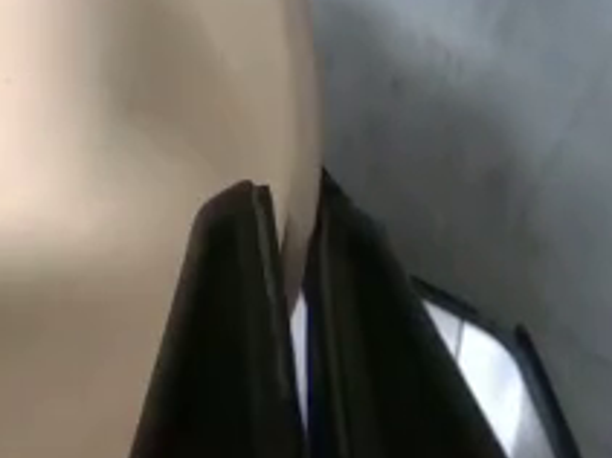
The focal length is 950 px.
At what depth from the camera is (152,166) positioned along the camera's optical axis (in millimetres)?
161

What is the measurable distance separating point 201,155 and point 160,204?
1.3cm

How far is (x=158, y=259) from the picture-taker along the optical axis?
0.160 metres

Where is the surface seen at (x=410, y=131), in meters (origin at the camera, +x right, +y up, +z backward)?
(0.072, 0.068, -0.688)

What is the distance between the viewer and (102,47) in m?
0.163

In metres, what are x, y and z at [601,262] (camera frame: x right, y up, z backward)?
(0.198, -0.023, -0.668)

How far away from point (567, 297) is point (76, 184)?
0.553 meters

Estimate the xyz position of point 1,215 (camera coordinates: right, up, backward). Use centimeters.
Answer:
(-5.7, 0.2, -17.5)

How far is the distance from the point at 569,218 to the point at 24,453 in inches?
22.26

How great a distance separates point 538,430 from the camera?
0.464 meters

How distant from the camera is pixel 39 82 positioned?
0.170m

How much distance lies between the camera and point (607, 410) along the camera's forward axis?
673 mm

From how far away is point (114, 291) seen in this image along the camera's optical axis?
16.3 cm

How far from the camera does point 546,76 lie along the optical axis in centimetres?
66.8

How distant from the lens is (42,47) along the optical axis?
0.169 m
